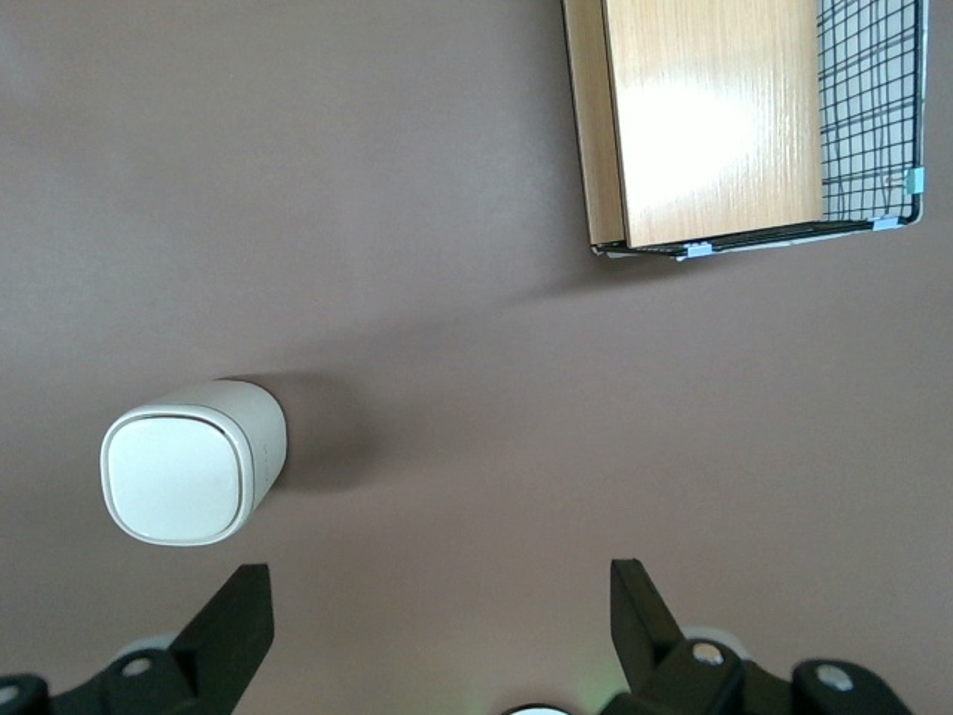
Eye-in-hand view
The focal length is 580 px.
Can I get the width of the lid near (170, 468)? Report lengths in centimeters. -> ~12.2 cm
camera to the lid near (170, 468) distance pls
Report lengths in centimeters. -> ~49.8 cm
